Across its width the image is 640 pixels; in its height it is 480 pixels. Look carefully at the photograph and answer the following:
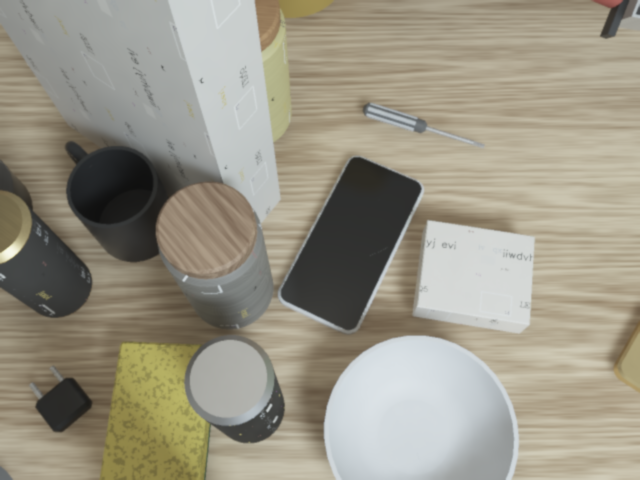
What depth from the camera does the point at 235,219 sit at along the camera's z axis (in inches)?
16.84

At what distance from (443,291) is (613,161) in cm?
20.9

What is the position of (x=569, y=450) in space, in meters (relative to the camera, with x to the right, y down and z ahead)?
(0.187, 0.158, 0.511)

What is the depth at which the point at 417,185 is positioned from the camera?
0.58 meters

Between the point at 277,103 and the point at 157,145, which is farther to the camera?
the point at 277,103

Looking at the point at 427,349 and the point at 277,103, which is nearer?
the point at 427,349

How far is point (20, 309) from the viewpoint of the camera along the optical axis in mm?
551

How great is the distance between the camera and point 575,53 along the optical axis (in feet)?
2.10

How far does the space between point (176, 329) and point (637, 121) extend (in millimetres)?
443

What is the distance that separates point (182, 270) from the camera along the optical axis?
42.0 cm

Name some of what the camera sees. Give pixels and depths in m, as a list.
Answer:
- charger (62, 402): 0.510 m
- mug (117, 199): 0.582 m

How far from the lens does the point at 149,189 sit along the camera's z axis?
582 millimetres

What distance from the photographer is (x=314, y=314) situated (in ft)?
1.77

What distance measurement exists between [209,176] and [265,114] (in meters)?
0.06

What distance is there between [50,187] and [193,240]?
0.763ft

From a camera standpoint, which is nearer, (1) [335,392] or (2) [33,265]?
(2) [33,265]

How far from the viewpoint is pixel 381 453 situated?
0.51m

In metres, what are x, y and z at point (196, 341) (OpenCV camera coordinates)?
(-0.098, 0.081, 0.541)
